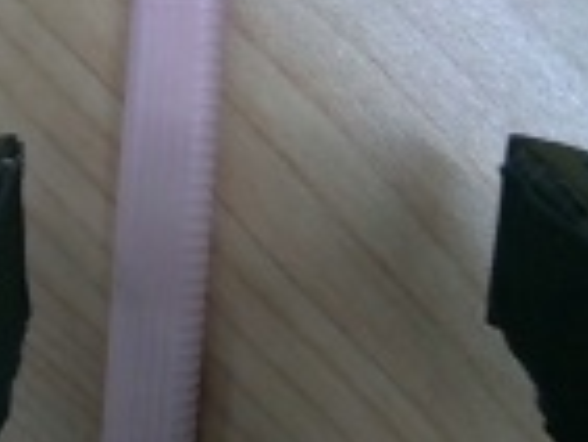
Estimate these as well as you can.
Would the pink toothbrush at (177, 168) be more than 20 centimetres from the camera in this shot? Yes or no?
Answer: no
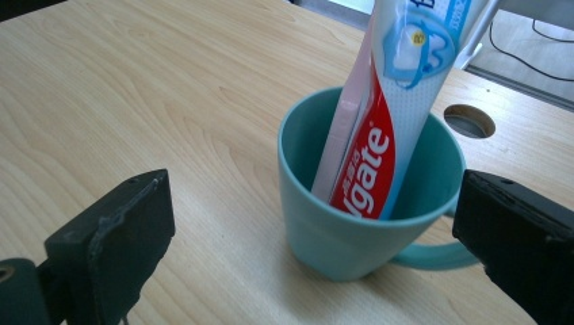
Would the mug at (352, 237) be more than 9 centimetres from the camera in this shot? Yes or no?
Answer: yes
